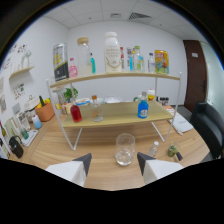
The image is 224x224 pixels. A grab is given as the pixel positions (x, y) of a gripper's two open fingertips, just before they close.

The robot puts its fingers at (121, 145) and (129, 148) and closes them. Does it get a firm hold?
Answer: No

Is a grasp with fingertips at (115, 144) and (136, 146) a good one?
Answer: Yes

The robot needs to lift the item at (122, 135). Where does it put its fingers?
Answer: [[113, 145], [137, 146]]

